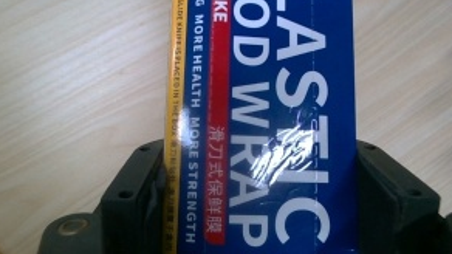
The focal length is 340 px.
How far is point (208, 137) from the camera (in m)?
0.09
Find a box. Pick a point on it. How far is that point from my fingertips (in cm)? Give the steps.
Where the fingertips would meet: pixel (250, 165), depth ≈ 11.4 cm
Box: pixel (259, 240), depth ≈ 8.6 cm
Ahead = object depth − fingertip depth = 8.6 − 11.4 = -2.8 cm
Right of the fingertips ≈ 0.0 cm
Down from the fingertips ≈ 1.8 cm
Distance = √(ahead² + right² + down²) = √((-2.8)² + 0.0² + 1.8²) = 3.3 cm
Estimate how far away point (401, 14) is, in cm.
28.4
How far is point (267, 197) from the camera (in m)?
0.09
